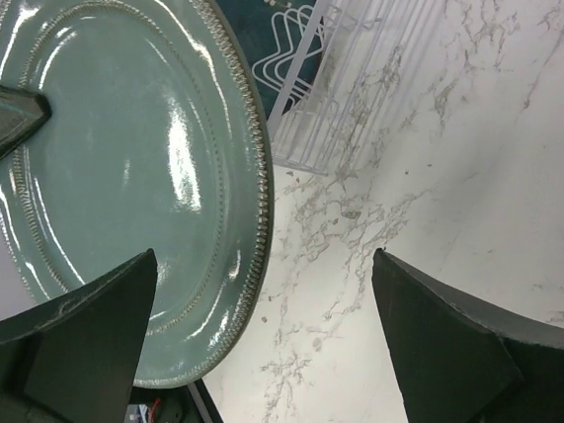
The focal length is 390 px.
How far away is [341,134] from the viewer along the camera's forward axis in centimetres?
44.1

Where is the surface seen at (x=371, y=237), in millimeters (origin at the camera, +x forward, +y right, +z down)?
(370, 85, 25)

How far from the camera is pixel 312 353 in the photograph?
389 mm

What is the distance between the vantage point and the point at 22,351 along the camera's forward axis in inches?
2.64

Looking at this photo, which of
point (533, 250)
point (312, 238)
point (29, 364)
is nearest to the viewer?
point (29, 364)

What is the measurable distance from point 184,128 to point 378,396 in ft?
0.905

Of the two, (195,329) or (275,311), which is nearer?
(195,329)

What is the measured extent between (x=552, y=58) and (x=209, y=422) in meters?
0.522

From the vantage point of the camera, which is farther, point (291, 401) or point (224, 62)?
point (291, 401)

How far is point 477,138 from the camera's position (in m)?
0.314

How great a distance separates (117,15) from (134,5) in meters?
0.016

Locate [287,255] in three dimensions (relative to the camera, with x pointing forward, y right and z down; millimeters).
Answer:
(458, 7, 52)

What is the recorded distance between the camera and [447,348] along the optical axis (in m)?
0.089

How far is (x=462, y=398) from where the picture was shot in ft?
0.274

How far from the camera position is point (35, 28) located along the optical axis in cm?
19.6

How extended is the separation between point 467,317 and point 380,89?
0.367 meters

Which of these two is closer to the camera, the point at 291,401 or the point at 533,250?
the point at 533,250

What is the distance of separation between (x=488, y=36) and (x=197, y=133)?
0.299 meters

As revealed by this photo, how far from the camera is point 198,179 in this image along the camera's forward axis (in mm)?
158

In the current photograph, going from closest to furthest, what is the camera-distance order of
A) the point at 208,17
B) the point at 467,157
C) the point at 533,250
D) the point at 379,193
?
the point at 208,17 < the point at 533,250 < the point at 467,157 < the point at 379,193

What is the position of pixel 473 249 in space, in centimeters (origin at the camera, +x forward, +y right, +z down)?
(29.4, 14.4, 2.9)

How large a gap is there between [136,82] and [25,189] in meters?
0.125

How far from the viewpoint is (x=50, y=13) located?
0.188 meters
